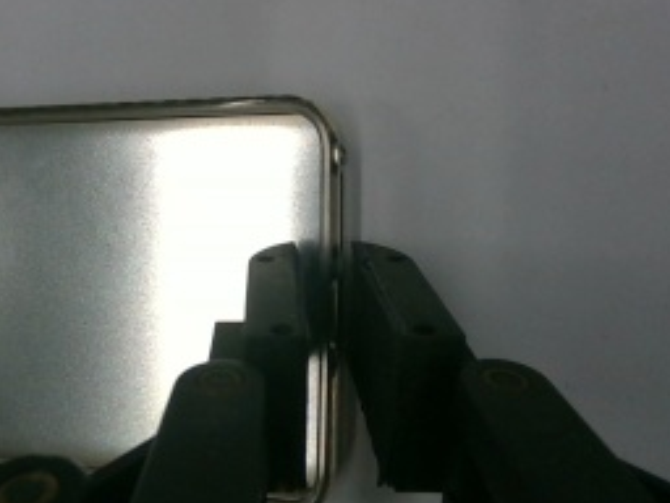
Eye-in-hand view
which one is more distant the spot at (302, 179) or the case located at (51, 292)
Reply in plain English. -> In terms of distance to the camera, between the spot at (302, 179) and the case located at (51, 292) the larger belongs to the case located at (51, 292).
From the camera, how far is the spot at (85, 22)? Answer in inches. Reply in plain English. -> Measured from the camera, the spot at (85, 22) is 5 inches away.
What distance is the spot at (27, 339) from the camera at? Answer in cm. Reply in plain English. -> Relative to the camera, the spot at (27, 339) sits at a depth of 13 centimeters.
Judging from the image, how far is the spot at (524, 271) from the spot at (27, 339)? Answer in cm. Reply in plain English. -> The spot at (524, 271) and the spot at (27, 339) are 11 centimeters apart.
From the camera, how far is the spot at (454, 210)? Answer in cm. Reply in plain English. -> The spot at (454, 210) has a depth from the camera of 11 centimeters.
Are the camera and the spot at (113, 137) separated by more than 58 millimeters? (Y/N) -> Y.
